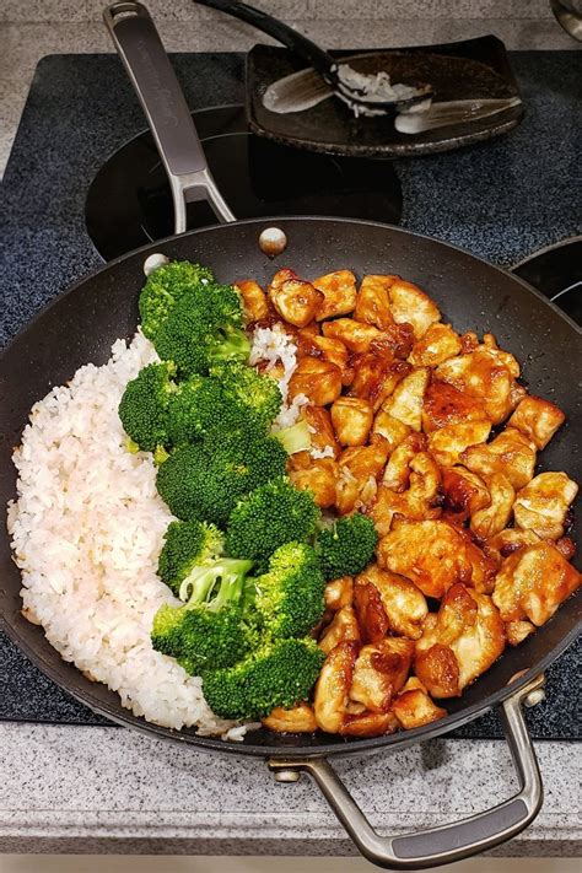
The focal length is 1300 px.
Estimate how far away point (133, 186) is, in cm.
83.1
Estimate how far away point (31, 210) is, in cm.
82.0
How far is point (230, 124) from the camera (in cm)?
87.6
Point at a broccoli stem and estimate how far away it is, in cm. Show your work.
Location: (209, 580)
Edges: (181, 597), (252, 565)
Span in pixels = sqrt((252 - 181)^2 + (597 - 565)^2) = 78 px
Actual span: about 3.4 cm
Depth = focal length * actual span / span in pixels = 1300 * 3.4 / 78 = 56.7 cm
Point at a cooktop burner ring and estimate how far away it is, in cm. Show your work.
Location: (240, 183)
Edges: (87, 193), (397, 176)
Span in pixels = sqrt((397 - 87)^2 + (193 - 176)^2) = 310 px
Actual span: about 19.8 cm
Depth = focal length * actual span / span in pixels = 1300 * 19.8 / 310 = 83.0 cm
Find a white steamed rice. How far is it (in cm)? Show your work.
Location: (101, 543)
Edges: (68, 384), (149, 720)
Span in pixels = sqrt((149 - 68)^2 + (720 - 384)^2) = 346 px
Actual span: about 15.9 cm
Depth = focal length * actual span / span in pixels = 1300 * 15.9 / 346 = 59.7 cm
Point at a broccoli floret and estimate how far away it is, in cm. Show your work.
Location: (219, 474)
Edges: (162, 497), (281, 447)
Span in pixels = sqrt((281 - 162)^2 + (497 - 447)^2) = 129 px
Actual span: about 5.9 cm
Depth = focal length * actual span / span in pixels = 1300 * 5.9 / 129 = 59.5 cm
